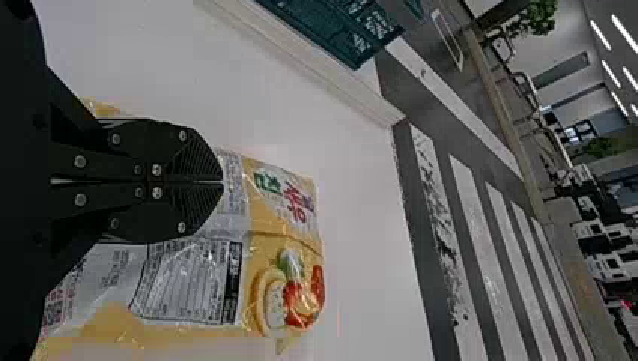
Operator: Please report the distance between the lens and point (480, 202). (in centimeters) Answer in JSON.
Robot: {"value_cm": 348.7}
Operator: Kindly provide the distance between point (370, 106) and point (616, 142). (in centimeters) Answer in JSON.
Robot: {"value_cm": 1307.4}
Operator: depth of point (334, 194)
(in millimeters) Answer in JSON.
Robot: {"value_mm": 458}
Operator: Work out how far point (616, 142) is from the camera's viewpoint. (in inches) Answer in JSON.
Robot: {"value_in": 395.9}
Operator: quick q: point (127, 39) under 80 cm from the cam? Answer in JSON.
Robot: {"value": true}
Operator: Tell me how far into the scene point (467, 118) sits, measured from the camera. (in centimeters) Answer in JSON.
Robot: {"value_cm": 449.1}
